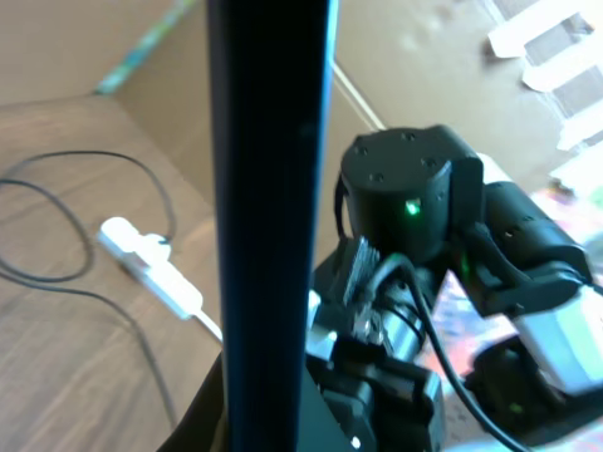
The estimated depth of pixel 548,268 from the camera is 256 millimeters.
The depth of pixel 298,412 is 62 millimeters.
Going straight from pixel 84,244 to pixel 416,324 covers 532 millimeters.
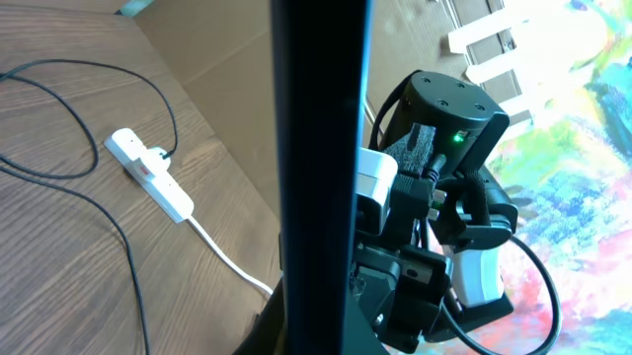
The estimated depth of pixel 478,279 from the camera is 349 millimeters.
The depth of pixel 56,278 is 404 millimeters.
Going straight from pixel 601,197 to pixel 237,334 covers 1193 millimeters.
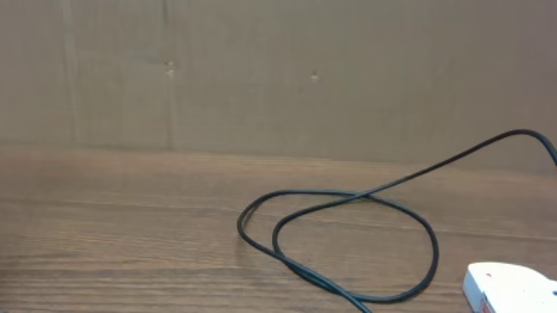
The estimated depth of pixel 61,132 from the camera is 643 millimeters.
The depth of pixel 479,138 is 616 millimeters.
Going straight from pixel 312,271 to pixel 524,232 covers 242 millimeters.
